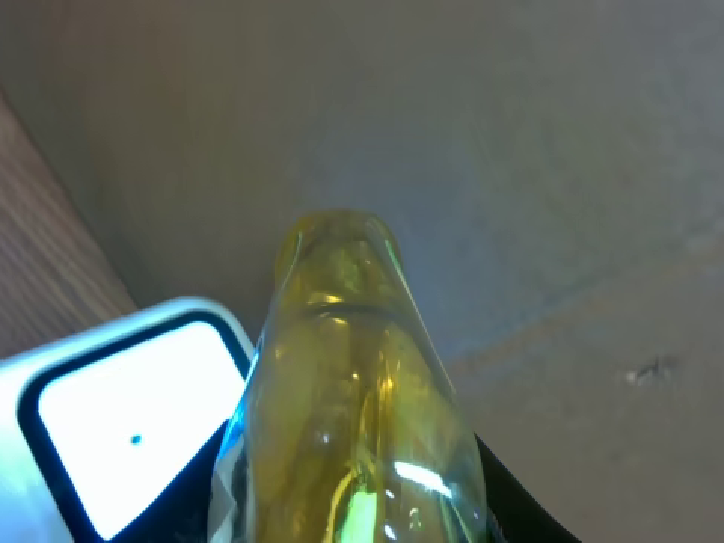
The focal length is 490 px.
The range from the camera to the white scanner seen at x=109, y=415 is 17.8 centimetres.
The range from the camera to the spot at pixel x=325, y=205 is 24.2 centimetres.
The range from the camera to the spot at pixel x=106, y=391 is 18.0 centimetres.
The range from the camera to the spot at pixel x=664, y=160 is 17.9 centimetres.
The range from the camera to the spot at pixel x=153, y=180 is 28.4 centimetres.
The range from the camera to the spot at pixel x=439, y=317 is 22.9 centimetres.
